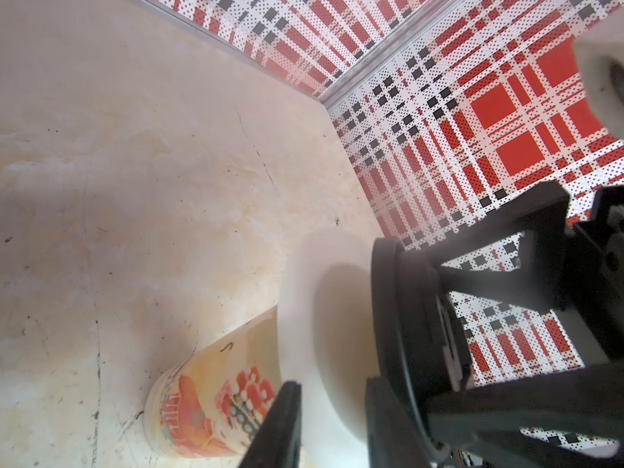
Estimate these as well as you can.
The lateral move that lines the hand up with the cup located at (219, 400) is 0.058m left.
Along the tool axis, the cup located at (219, 400) sits beyond the tool tip by 0.038m.
For the arm to point straight at the cup located at (219, 400), its up/down shift in the gripper's own frame is 0.058m down.
